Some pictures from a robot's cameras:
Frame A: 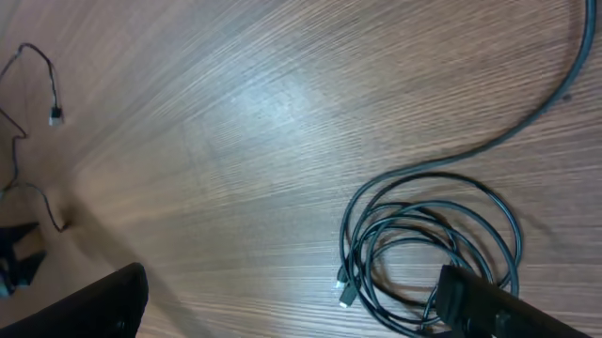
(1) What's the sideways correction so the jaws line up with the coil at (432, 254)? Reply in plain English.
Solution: Roughly 10.5 cm to the right.
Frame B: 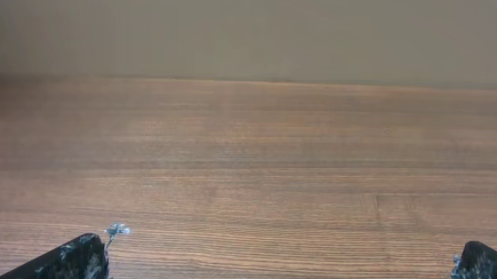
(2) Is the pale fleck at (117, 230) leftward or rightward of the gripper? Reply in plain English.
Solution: Hmm, left.
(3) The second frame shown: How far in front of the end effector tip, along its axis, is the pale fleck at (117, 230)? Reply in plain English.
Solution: The pale fleck at (117, 230): 18.3 cm.
